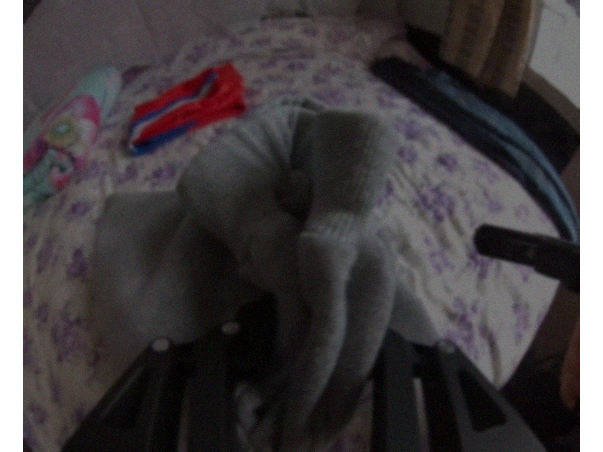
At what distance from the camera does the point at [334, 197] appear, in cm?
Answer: The point at [334, 197] sits about 6.9 centimetres away.
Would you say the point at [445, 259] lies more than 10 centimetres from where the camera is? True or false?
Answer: true
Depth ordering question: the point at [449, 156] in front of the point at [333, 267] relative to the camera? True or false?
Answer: false
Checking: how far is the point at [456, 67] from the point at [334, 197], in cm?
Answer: I'd say 79.1 centimetres.
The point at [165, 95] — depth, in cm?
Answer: Approximately 35.2 centimetres.
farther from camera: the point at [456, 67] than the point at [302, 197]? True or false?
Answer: true
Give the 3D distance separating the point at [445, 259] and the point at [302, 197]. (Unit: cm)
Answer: ~19.7 centimetres
